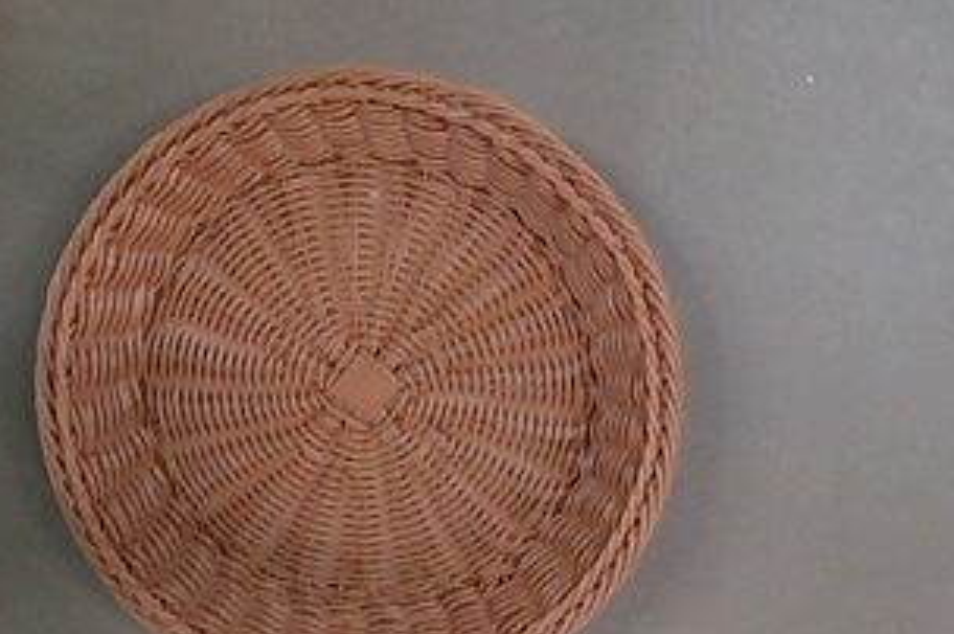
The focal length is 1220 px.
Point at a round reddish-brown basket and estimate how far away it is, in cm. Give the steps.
Location: (362, 346)
Endpoints: (39, 389), (679, 389)
Apparent span = 679 - 39 = 640 px
True span: about 29.2 cm
Depth = focal length * true span / apparent span = 1220 * 29.2 / 640 = 55.7 cm
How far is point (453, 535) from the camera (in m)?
0.602
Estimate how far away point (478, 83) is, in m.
0.578
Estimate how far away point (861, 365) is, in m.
0.595
